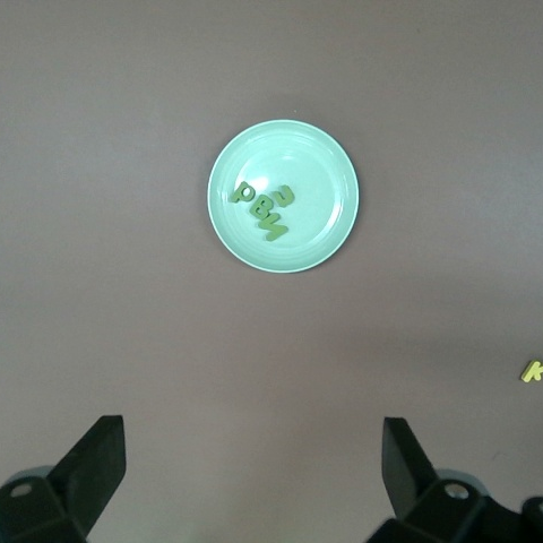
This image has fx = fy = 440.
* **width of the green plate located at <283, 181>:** 199 mm
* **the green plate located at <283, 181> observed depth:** 593 mm
